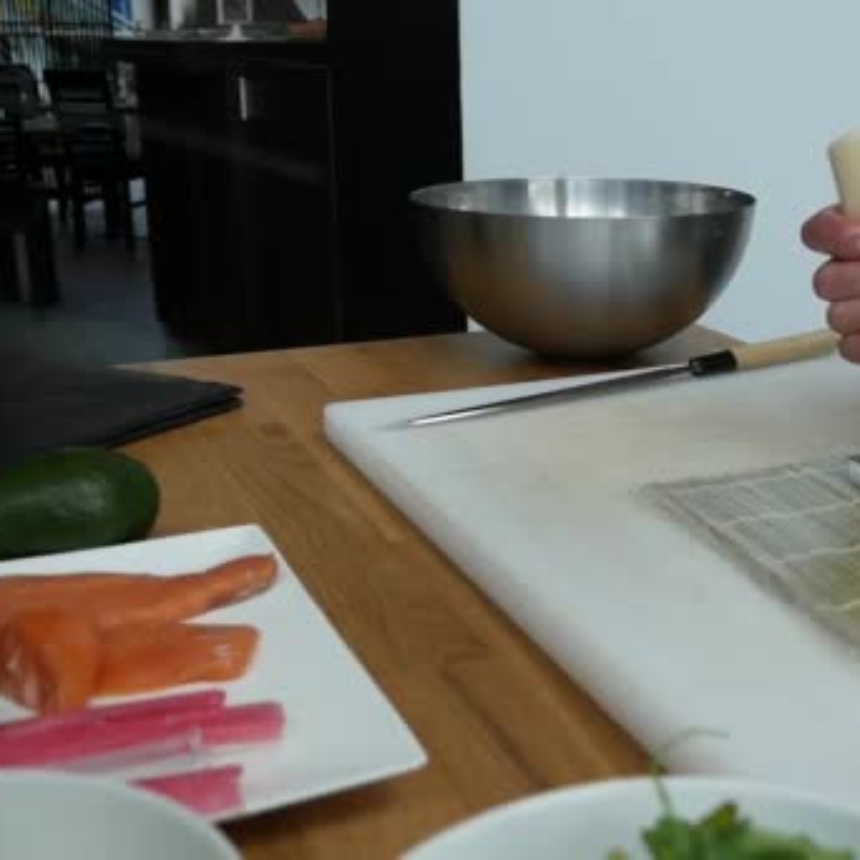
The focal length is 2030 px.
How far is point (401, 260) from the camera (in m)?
1.735
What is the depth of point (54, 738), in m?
0.796
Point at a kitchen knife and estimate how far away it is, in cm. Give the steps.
Pixel: (657, 375)
Opposite edges: (406, 426), (833, 340)
Apparent size = sqrt((833 - 406)^2 + (426 - 340)^2) = 436 px
True size: about 29.0 cm
Depth = focal length * true size / apparent size = 2030 * 29.0 / 436 = 135.0 cm
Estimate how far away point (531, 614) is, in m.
0.957
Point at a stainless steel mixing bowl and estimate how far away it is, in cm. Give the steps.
Pixel: (582, 257)
Opposite edges: (423, 252), (740, 260)
Apparent size = sqrt((740 - 423)^2 + (260 - 252)^2) = 317 px
True size: about 20.8 cm
Depth = focal length * true size / apparent size = 2030 * 20.8 / 317 = 133.2 cm
